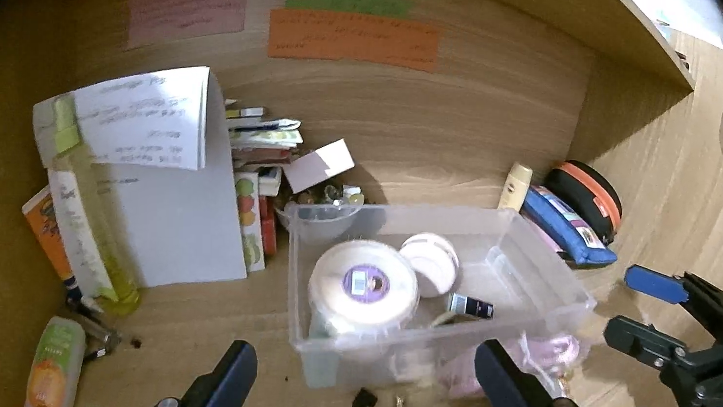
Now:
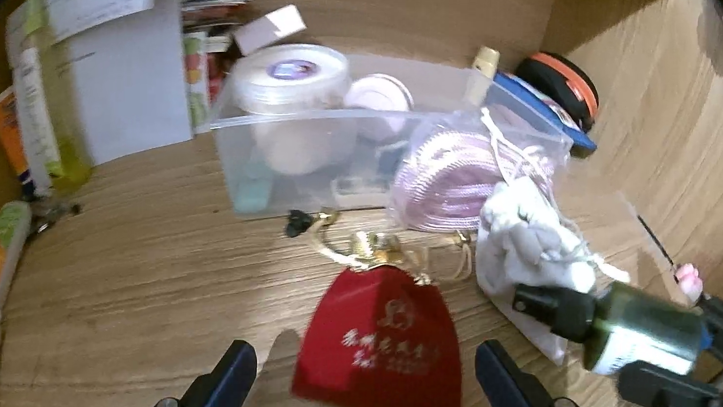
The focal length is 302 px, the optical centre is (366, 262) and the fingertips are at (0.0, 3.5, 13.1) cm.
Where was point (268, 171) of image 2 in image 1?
[336, 356]
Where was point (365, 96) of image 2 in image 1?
[417, 261]
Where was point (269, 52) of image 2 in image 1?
[339, 246]
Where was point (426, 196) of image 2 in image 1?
[470, 391]
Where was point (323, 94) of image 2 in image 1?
[397, 323]
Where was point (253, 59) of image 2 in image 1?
[325, 258]
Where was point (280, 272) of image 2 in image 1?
out of view
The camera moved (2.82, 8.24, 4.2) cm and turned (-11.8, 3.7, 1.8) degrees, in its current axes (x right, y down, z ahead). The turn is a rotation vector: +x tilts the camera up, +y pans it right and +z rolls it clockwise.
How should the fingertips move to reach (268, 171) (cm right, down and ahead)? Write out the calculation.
Match in image 1: (336, 356)
Lens distortion: too large to triangulate
Estimated depth ≈ 16.1 cm
Right of the camera ≈ -5.7 cm
Down from the camera ≈ -5.2 cm
From the fingertips = (right, down, depth) - fingertips = (-5.7, -5.2, 16.1) - (0.0, 3.5, 13.1) = (-5.7, -8.7, 3.0) cm
Between the fingers? no
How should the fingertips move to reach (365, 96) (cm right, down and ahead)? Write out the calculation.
Match in image 1: (417, 261)
Lens distortion: too large to triangulate
Estimated depth ≈ 22.8 cm
Right of the camera ≈ -0.1 cm
Down from the camera ≈ -14.1 cm
From the fingertips = (right, down, depth) - fingertips = (-0.1, -14.1, 22.8) - (0.0, 3.5, 13.1) = (-0.1, -17.6, 9.7) cm
Between the fingers? no
